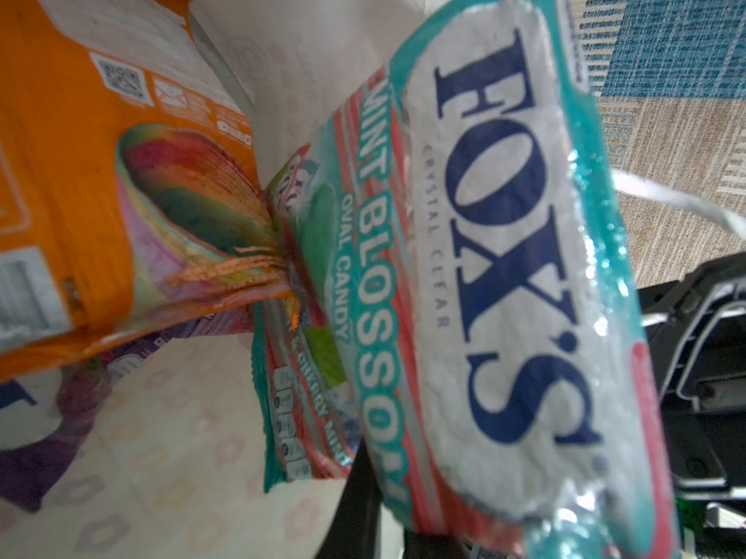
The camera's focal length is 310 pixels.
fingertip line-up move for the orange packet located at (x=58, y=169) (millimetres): 76 left, then 75 up
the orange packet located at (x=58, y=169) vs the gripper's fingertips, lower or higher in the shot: higher
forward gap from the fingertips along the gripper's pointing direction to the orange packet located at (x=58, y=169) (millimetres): 14
